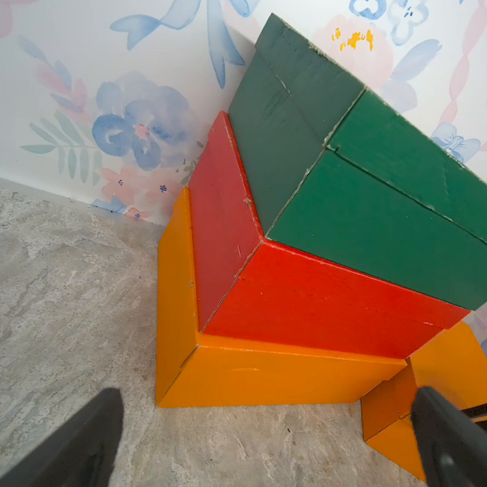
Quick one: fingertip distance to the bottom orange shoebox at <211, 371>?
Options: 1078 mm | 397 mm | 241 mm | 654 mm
241 mm
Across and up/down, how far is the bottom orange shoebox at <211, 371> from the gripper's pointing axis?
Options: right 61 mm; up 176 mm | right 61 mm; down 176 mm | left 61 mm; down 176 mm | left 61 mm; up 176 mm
left 61 mm; down 176 mm
